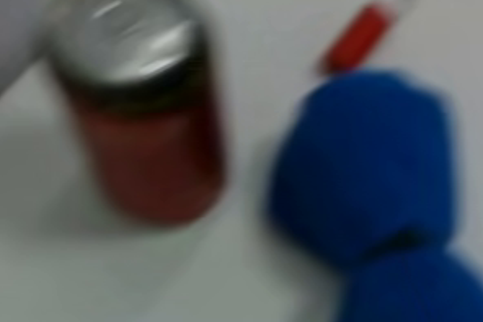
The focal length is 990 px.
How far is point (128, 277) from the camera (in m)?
0.448
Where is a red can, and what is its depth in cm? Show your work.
Location: (129, 43)
Opposite edges: (71, 107), (212, 79)
Apparent span = sqrt((212 - 71)^2 + (107 - 79)^2) = 144 px
Real span ≈ 5.4 cm
Depth = focal length * real span / apparent span = 990 * 5.4 / 144 = 37.1 cm
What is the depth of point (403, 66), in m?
0.497
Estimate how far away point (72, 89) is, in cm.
36.1
